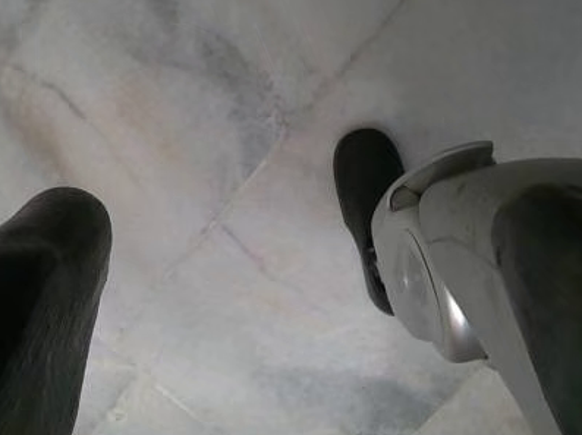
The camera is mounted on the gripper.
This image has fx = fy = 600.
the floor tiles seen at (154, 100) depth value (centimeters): 56.8
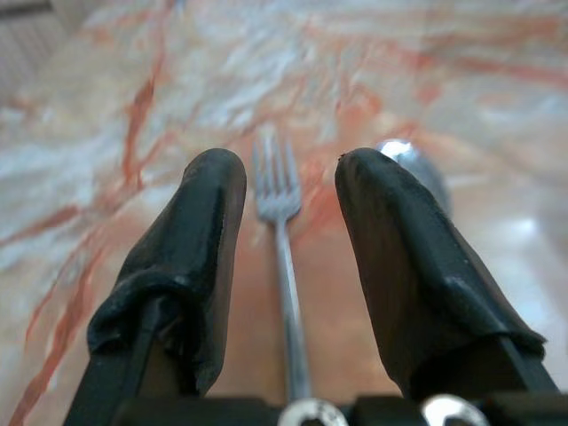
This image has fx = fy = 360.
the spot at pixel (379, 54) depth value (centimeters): 29.3
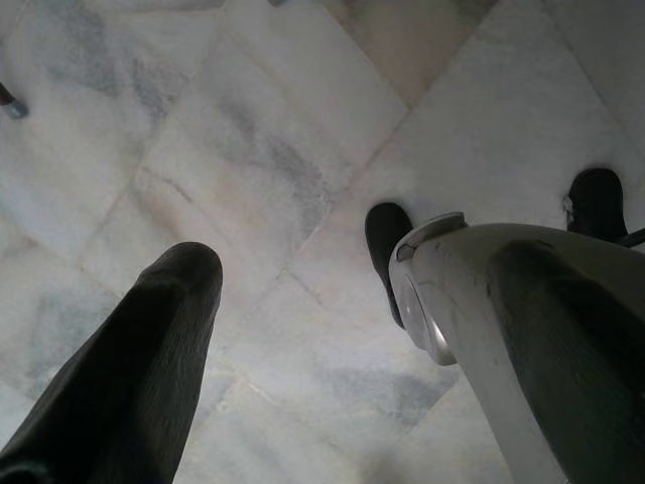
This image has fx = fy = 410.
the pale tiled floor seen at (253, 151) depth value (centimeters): 56.9
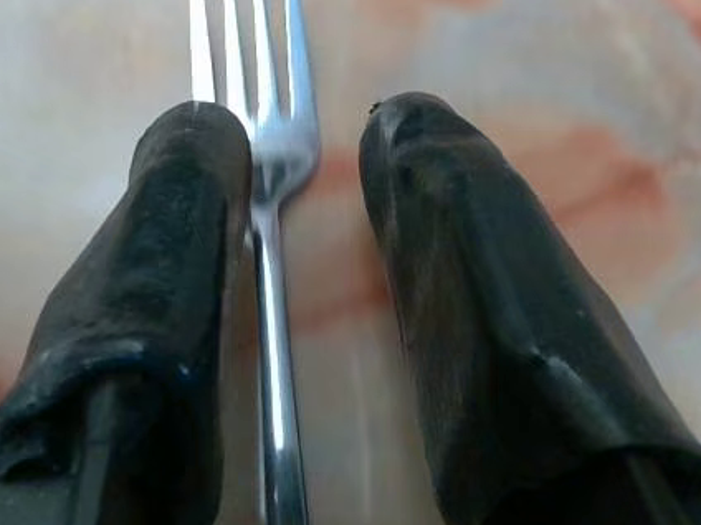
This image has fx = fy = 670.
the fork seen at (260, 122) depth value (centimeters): 12.8
